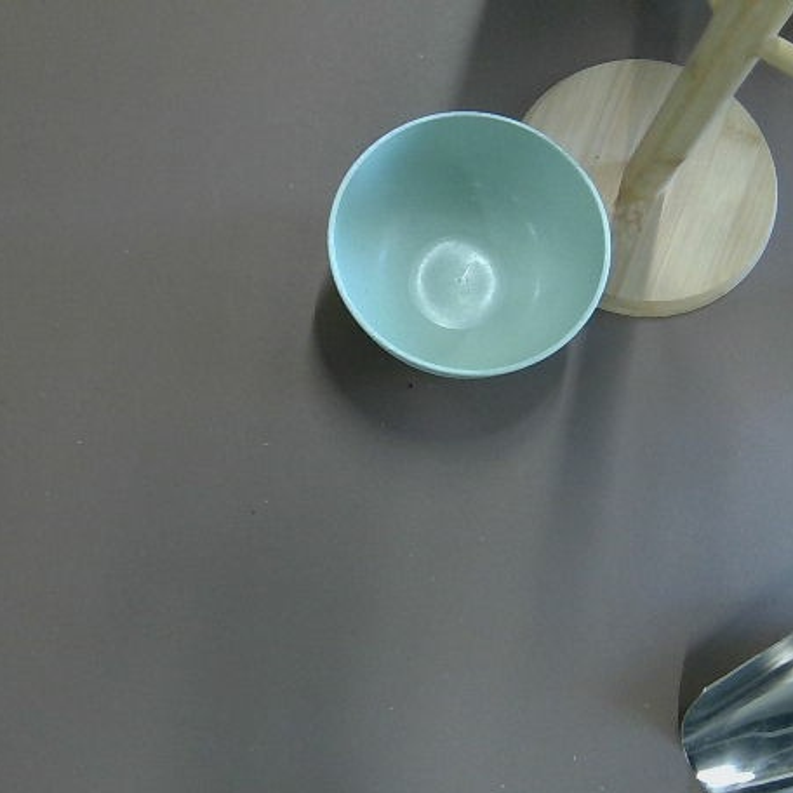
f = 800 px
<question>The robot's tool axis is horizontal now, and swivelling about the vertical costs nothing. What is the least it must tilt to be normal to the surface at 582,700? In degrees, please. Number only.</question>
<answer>90</answer>
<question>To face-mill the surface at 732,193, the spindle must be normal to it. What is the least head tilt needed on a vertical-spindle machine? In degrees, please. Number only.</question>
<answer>1</answer>
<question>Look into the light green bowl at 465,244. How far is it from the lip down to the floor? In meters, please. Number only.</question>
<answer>0.047</answer>
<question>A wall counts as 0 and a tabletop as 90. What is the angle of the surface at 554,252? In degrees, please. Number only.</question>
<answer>35</answer>
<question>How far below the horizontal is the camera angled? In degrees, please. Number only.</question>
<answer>77</answer>
